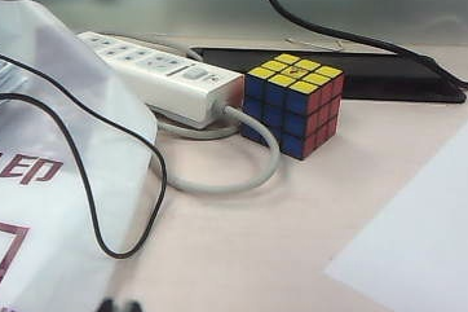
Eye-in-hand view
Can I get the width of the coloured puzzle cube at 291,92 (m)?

About 0.078 metres

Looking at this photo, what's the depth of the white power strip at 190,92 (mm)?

About 465 millimetres

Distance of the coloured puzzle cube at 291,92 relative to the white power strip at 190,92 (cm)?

About 8.0 centimetres

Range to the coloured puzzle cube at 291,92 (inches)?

About 17.2 inches

